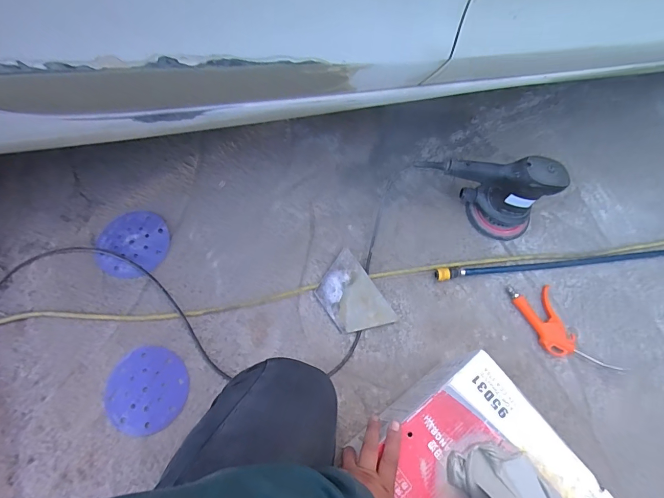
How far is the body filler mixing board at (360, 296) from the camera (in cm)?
73.8
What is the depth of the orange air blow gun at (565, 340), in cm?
74.1
